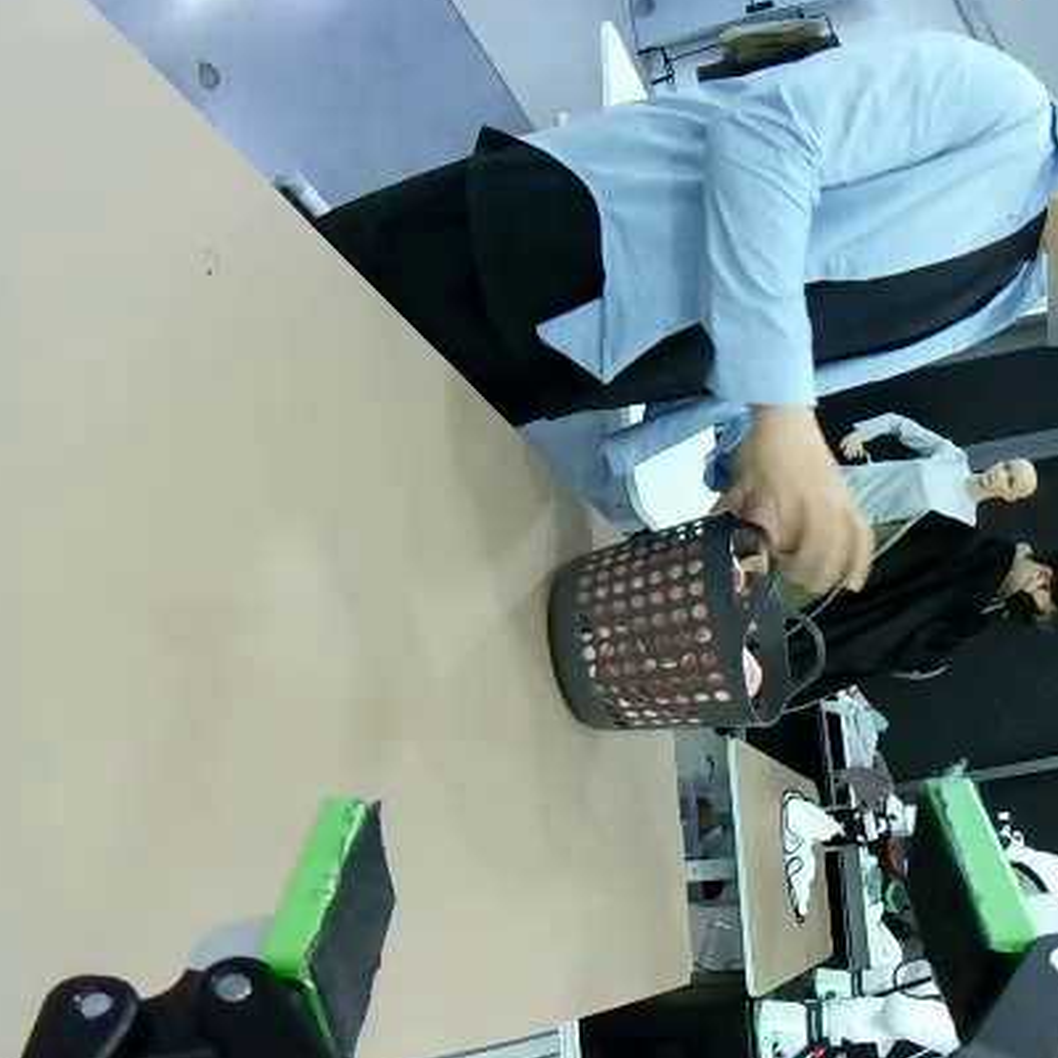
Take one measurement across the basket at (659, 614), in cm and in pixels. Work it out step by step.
Actual size ≈ 20.4 cm
Edges: (682, 525), (688, 724)
Size in the image = √((688 − 682)² + (724 − 525)²) = 199 px
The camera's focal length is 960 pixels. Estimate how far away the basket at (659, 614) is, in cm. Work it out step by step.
Distance from the camera = focal length × actual size / size in the image = 960 × 20.4 / 199 = 98.4 cm
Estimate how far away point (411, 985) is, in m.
0.611
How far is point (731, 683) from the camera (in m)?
0.931
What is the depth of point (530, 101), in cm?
350.6
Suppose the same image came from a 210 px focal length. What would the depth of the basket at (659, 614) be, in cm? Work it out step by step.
Distance from the camera = focal length × actual size / size in the image = 210 × 20.4 / 199 = 21.5 cm
